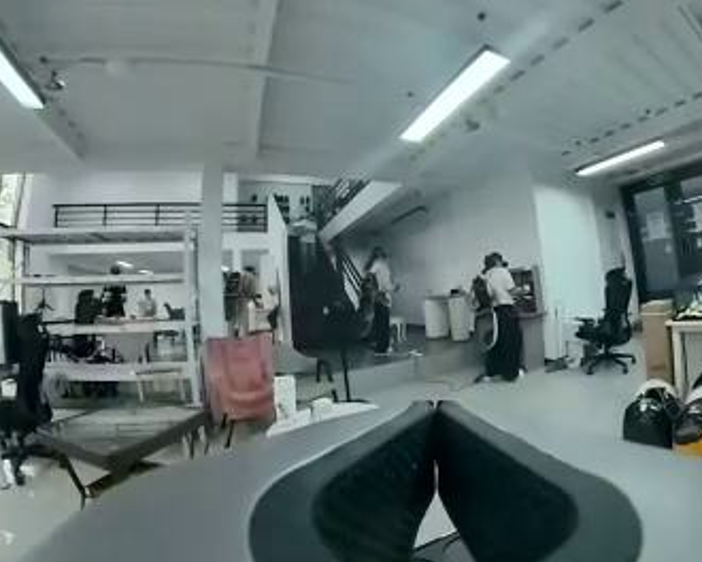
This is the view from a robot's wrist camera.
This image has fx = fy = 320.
Q1. camera distance: the spot at (x=196, y=318) less than the spot at (x=569, y=43)? Yes or no?
A1. no

Q2. how far away is the spot at (x=498, y=107) from the camera in this shot
A2. roughly 242 cm

Q3. Next: the spot at (x=296, y=301) or the spot at (x=590, y=356), which is closer to the camera?
A3. the spot at (x=590, y=356)

